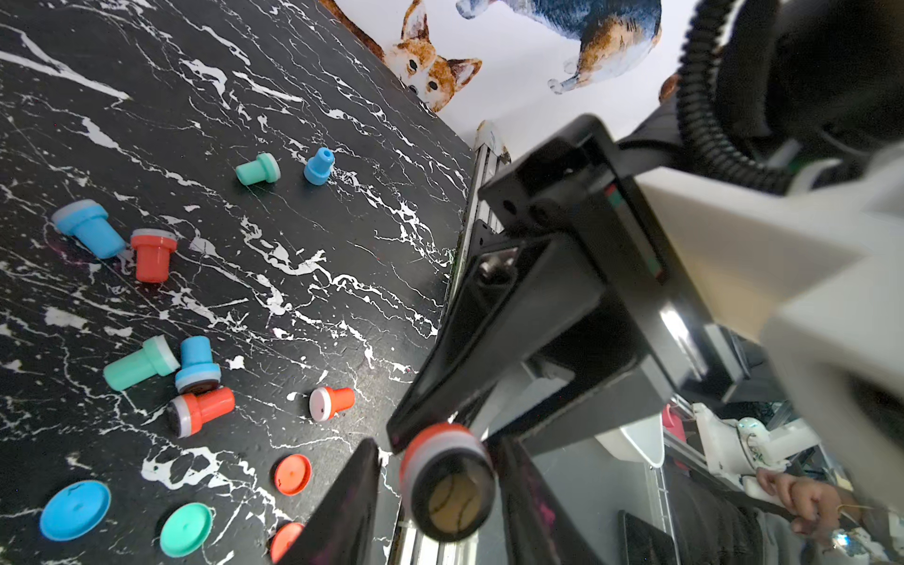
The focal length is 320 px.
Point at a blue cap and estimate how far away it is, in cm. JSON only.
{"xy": [318, 167], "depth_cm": 34.8}
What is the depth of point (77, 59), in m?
0.264
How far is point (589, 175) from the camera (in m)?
0.096
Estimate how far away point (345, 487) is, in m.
0.071
